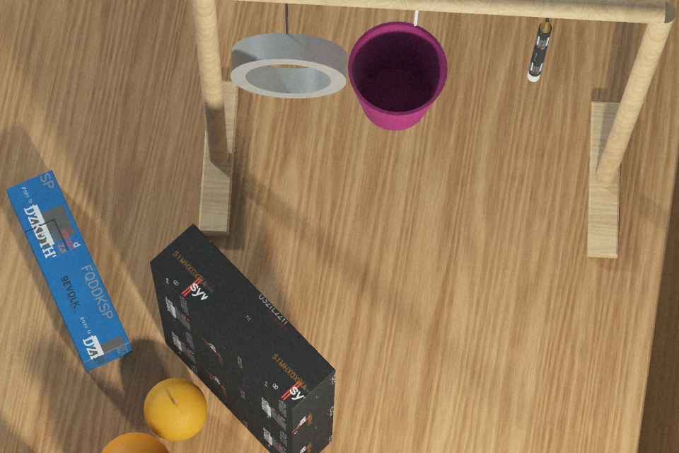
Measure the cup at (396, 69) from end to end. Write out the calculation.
Physical size ≈ 8.8 cm
Opposite edges: (364, 112), (426, 30)
Apparent size = √((426 − 364)² + (112 − 30)²) = 103 px
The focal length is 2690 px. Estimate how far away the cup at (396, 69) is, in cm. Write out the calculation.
Depth = focal length × physical size / apparent size = 2690 × 8.8 / 103 = 229.8 cm
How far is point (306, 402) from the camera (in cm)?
233.8
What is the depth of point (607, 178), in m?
2.647
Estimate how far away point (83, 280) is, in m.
2.610
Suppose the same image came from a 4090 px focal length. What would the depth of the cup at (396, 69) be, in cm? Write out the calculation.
Depth = focal length × physical size / apparent size = 4090 × 8.8 / 103 = 349.4 cm
